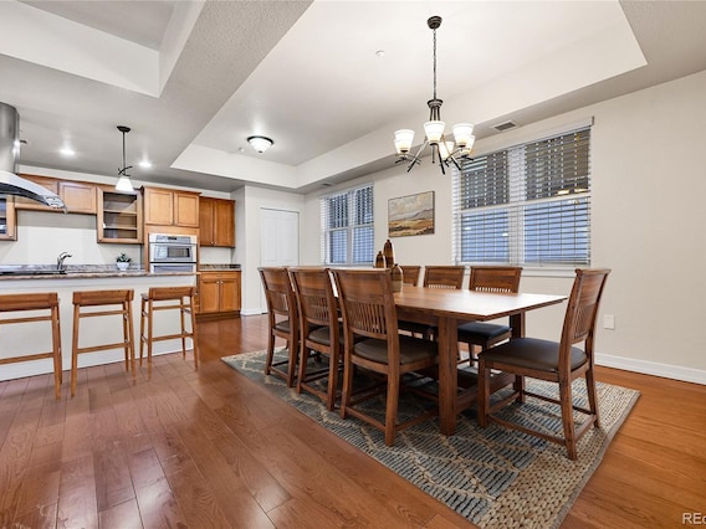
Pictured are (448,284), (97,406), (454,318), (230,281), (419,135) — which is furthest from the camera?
(230,281)

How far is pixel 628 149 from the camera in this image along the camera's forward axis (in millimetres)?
2870

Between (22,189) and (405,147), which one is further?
(22,189)

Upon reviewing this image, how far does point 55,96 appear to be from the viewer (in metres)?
2.99

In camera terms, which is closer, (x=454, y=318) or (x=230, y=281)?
(x=454, y=318)

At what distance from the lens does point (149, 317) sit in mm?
3106

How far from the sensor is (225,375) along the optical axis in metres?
2.98

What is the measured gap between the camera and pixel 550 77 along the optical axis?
9.70 feet

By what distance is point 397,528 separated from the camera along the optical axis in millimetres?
1247

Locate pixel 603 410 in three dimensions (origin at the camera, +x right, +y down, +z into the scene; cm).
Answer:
(160, 93, 211)

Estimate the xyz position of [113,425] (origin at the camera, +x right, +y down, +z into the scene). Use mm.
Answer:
(-1436, 970, 2113)

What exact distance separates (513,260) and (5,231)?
21.2 ft

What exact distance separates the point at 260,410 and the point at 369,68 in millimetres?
2980

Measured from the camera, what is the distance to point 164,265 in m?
5.50

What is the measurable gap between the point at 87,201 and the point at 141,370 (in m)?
3.40

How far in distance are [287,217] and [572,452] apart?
19.9 feet

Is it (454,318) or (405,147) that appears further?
(405,147)

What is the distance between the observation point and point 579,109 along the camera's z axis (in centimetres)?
315

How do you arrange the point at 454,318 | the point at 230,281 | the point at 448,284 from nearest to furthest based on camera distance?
the point at 454,318 < the point at 448,284 < the point at 230,281

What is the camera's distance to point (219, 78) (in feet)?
8.96

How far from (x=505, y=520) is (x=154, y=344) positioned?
3.58 meters

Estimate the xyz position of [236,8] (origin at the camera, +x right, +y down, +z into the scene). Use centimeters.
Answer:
(-66, -147, 199)

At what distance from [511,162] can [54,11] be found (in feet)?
13.5
